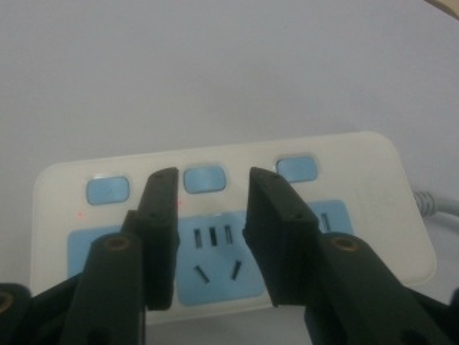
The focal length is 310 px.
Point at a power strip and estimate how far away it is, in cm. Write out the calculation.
Pixel: (342, 168)
Edge pixels: (219, 147), (237, 310)
Span in pixels = √((237 − 219)² + (310 − 147)²) = 164 px
Real span ≈ 6.8 cm
Distance from the camera = focal length × real span ÷ span in pixels = 310 × 6.8 ÷ 164 = 12.9 cm
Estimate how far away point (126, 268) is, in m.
0.062
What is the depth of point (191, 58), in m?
0.195
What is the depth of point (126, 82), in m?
0.187
